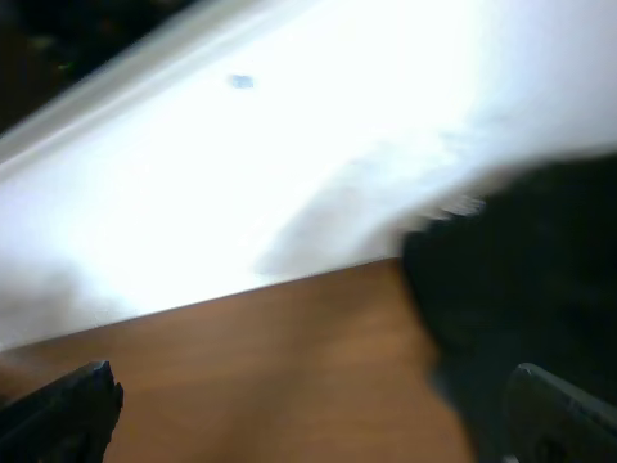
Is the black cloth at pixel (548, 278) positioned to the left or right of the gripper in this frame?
Right.
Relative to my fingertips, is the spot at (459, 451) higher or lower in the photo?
The spot at (459, 451) is lower in the photo.
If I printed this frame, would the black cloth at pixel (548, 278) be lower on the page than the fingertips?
No.
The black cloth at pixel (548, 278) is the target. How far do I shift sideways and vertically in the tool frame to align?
Go 19.7 cm right and 11.0 cm down.
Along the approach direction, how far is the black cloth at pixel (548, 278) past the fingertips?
Around 22.9 cm to go.
